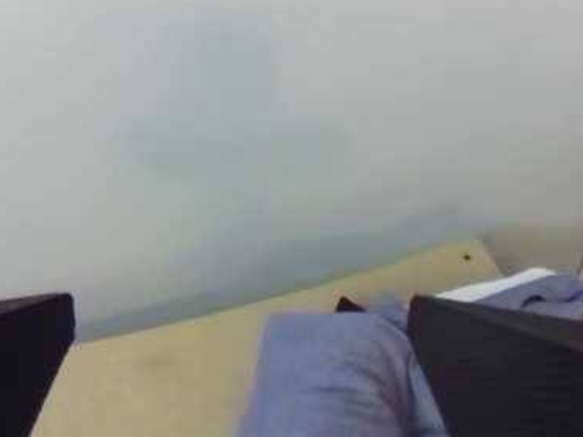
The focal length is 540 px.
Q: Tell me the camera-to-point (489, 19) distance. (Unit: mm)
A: 436
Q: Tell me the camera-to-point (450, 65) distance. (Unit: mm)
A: 455
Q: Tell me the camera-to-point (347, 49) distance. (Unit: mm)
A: 418
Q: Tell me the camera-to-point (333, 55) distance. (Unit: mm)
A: 418
